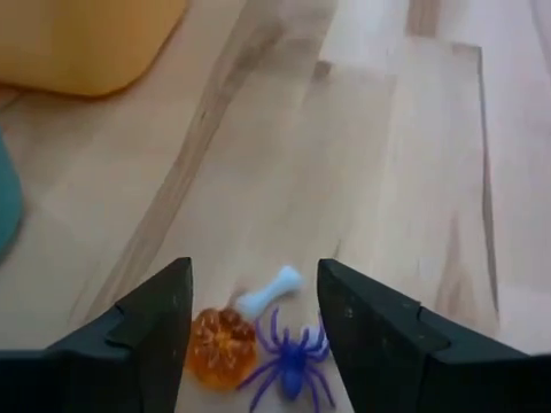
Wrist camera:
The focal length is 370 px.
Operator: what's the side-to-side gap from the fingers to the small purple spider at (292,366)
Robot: Right: 1.1cm.
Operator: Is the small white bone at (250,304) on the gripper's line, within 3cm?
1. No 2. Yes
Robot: 2
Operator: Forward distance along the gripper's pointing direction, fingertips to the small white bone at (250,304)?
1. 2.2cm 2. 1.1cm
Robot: 2
